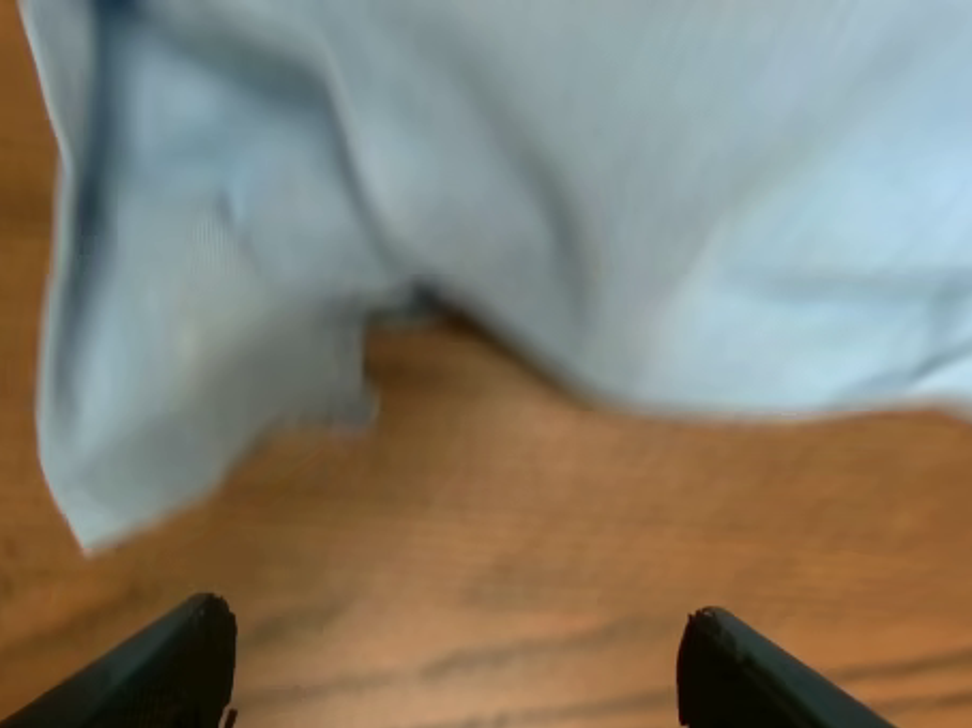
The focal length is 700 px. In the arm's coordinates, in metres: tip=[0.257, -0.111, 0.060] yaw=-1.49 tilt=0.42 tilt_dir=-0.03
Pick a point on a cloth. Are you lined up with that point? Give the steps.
Cloth: at (771, 204)
Spot straight below the gripper: (444, 515)
Gap right in the image ≈ 0.066 m
Gap up in the image ≈ 0.070 m
Image right, in the arm's axes = (cos(yaw), sin(yaw)) = (cos(-1.49), sin(-1.49)) = (0.081, -0.997)
Image up, in the arm's axes = (-sin(yaw), cos(yaw)) = (0.997, 0.081)
Move = gap right × image right + gap up × image up = 0.066 × (0.081, -0.997) + 0.070 × (0.997, 0.081) = (0.075, -0.060) m
New position = tip + move = (0.257, -0.111) + (0.075, -0.060) = (0.332, -0.171) m
Length of the move = √(0.075² + (-0.060)²) = 0.096 m
Lined up (within 0.02 m)? 0.096 ≥ 0.02, so no
